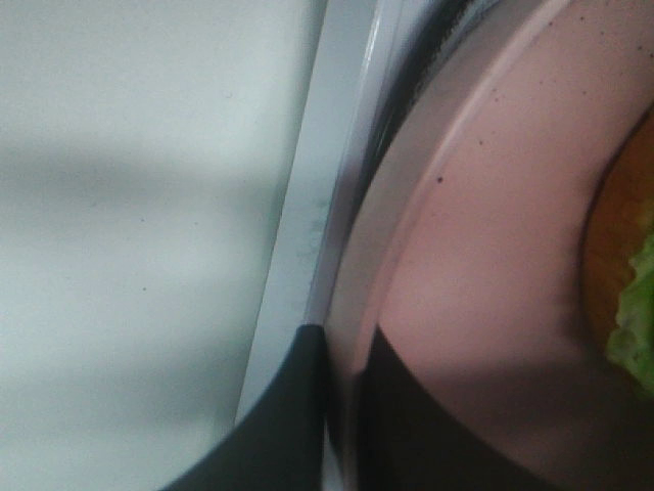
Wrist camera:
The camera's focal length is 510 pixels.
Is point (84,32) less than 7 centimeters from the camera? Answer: No.
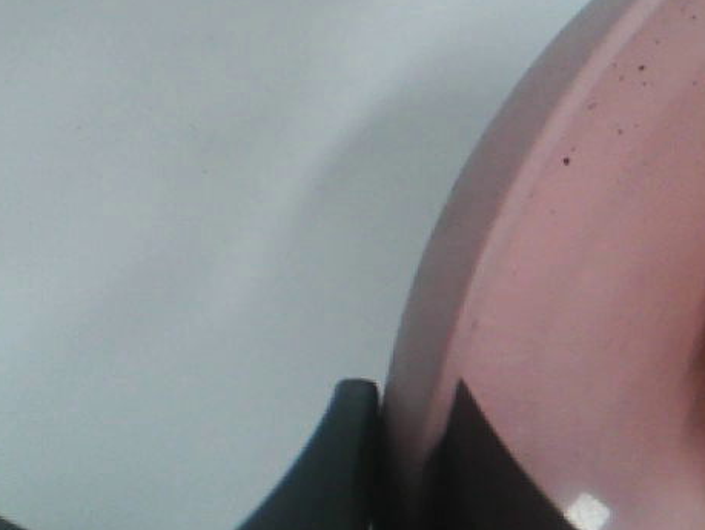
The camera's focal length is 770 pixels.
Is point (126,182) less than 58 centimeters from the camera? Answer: Yes.
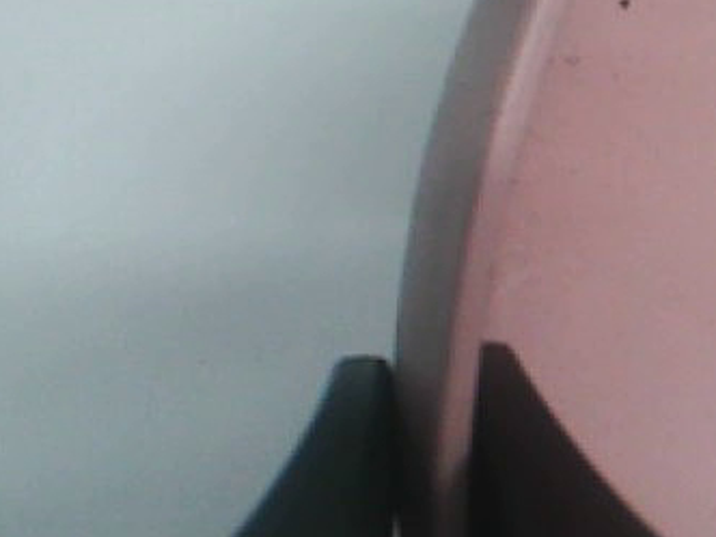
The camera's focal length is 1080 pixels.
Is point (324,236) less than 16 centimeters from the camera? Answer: No.
